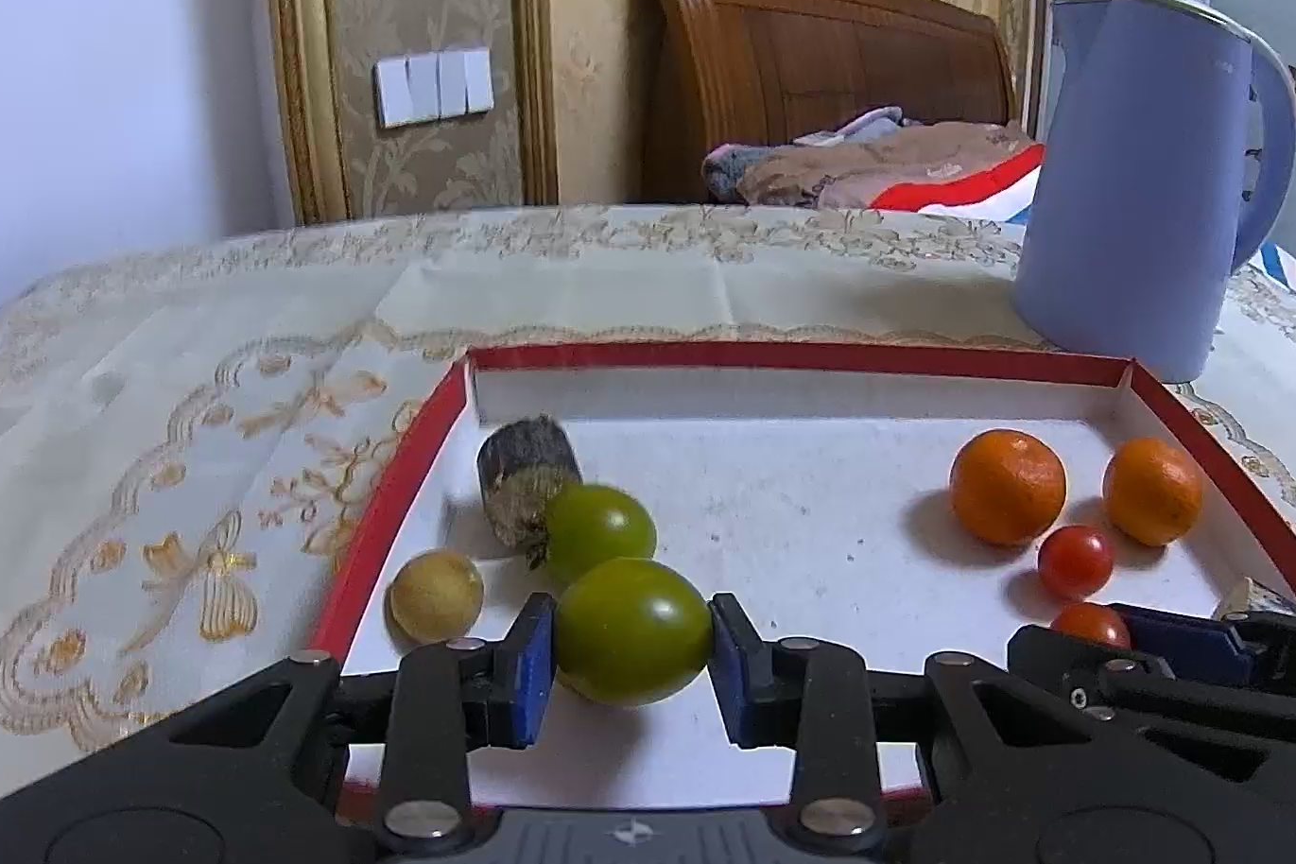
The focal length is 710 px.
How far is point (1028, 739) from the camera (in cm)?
7.5
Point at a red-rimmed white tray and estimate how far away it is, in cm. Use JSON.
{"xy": [731, 355], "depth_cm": 28.9}
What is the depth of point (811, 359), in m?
0.29
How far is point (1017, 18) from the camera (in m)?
2.21
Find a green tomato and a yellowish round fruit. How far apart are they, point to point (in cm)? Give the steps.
Green tomato: pixel (627, 630), depth ~ 13.4 cm
Yellowish round fruit: pixel (436, 595), depth ~ 18.9 cm
Offset in the image plane ~ 5.4 cm
Depth offset = 18.9 - 13.4 = 5.5 cm
Straight-line distance = sqrt(offset in the image plane**2 + depth offset**2) = sqrt(5.4**2 + 5.5**2) = 7.7 cm
